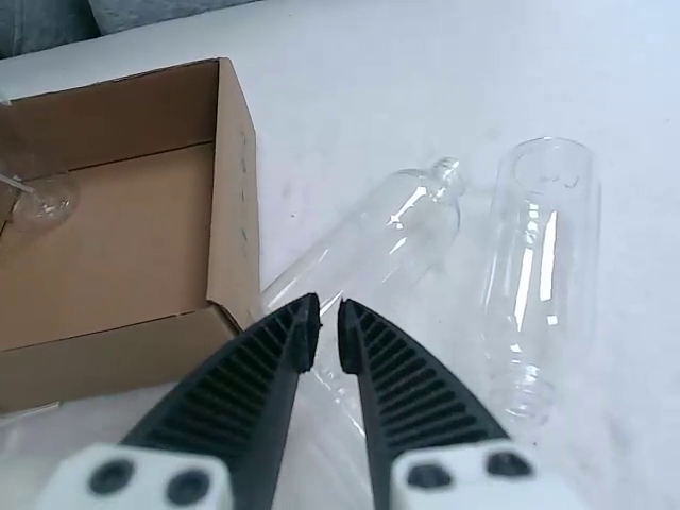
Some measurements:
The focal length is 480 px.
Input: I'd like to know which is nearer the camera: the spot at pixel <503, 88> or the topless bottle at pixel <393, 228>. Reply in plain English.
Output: The topless bottle at pixel <393, 228> sits closer.
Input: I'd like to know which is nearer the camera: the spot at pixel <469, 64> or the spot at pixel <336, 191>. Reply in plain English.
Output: The spot at pixel <336, 191> sits closer.
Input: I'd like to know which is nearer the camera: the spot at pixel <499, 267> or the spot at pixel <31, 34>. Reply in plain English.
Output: The spot at pixel <499, 267> sits closer.
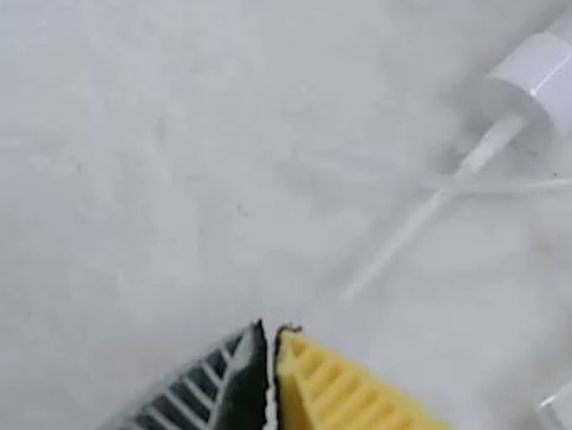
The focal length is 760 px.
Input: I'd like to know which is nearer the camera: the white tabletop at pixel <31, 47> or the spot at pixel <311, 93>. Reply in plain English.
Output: The spot at pixel <311, 93> sits closer.
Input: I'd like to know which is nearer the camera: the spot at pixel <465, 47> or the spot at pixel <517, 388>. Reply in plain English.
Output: The spot at pixel <517, 388> sits closer.
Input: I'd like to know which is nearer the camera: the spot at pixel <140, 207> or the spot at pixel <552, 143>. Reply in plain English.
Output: The spot at pixel <552, 143> sits closer.
